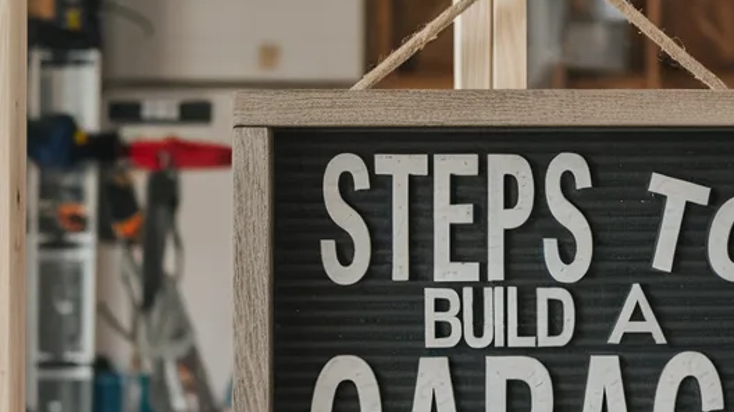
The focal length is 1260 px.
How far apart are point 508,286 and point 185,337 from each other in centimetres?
236

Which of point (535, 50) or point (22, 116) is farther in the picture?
point (535, 50)

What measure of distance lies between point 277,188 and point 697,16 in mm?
3818

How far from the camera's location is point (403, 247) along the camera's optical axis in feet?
3.18

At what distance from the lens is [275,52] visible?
4413 mm

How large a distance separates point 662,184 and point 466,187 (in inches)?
6.0

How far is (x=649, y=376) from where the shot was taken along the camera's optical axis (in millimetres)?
956

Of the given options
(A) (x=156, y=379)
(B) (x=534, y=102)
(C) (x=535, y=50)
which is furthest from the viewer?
(C) (x=535, y=50)

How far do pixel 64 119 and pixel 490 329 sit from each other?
279cm

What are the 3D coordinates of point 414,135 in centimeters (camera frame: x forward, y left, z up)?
(97, -4, 5)

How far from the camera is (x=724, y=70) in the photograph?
450 cm

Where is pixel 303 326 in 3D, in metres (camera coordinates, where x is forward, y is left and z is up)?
(0.97, 0.05, -0.09)

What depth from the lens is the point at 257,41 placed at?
4.42 meters

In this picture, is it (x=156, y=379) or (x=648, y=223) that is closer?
(x=648, y=223)

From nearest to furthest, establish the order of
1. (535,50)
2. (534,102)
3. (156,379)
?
(534,102)
(156,379)
(535,50)

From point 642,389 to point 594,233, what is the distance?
127 millimetres

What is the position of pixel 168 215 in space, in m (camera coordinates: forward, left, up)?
(3.34, 0.50, -0.03)

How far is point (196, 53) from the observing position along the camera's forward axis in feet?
14.6

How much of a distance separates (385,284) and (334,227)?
0.06 m

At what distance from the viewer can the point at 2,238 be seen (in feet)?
3.33

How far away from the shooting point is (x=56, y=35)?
14.0ft

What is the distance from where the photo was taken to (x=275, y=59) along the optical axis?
14.5ft
